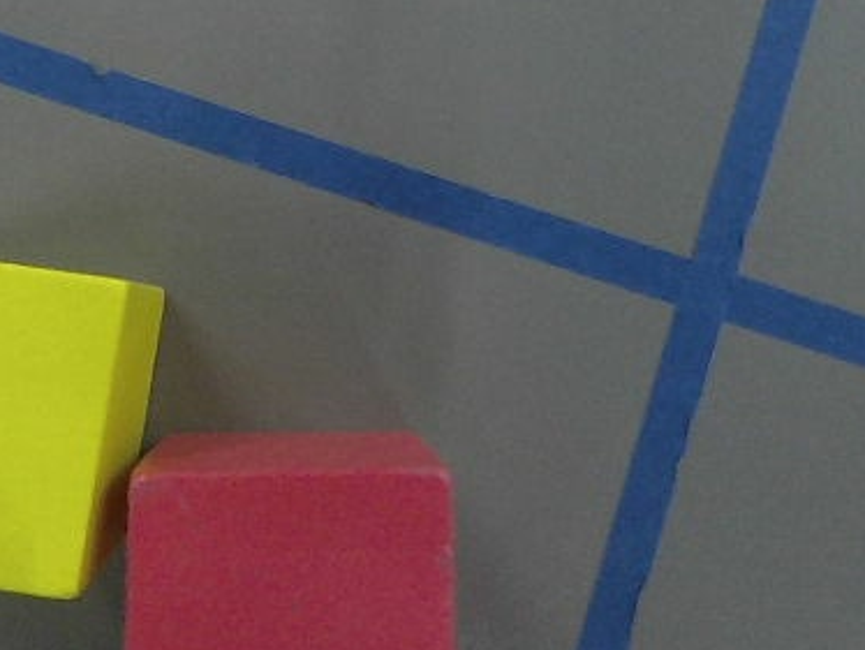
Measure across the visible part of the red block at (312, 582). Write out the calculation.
True span ≈ 4.8 cm
Edges: (128, 582), (452, 582)
Apparent span = 452 − 128 = 324 px
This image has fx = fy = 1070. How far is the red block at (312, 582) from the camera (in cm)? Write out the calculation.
Depth = focal length × true span ÷ apparent span = 1070 × 4.8 ÷ 324 = 15.9 cm
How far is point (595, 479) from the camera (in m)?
0.210
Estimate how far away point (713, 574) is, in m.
0.209
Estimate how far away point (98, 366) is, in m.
0.165
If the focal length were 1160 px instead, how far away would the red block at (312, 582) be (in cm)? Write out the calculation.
Depth = focal length × true span ÷ apparent span = 1160 × 4.8 ÷ 324 = 17.2 cm
